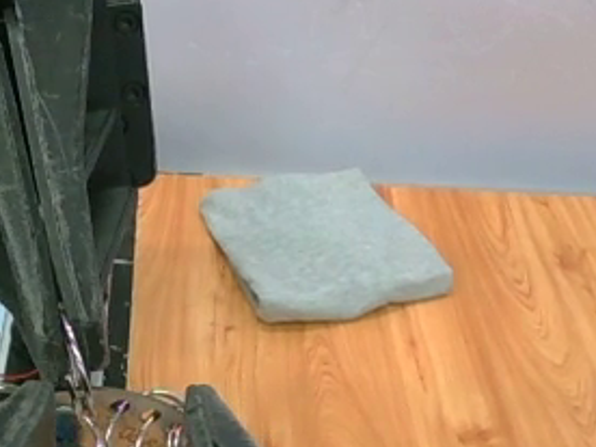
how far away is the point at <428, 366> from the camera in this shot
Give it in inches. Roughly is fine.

29

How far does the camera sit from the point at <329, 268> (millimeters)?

785

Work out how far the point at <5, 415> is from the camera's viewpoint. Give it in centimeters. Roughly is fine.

12

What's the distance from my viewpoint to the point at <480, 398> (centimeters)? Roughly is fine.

73

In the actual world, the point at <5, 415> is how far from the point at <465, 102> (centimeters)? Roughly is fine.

87

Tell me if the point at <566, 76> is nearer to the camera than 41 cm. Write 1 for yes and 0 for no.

0

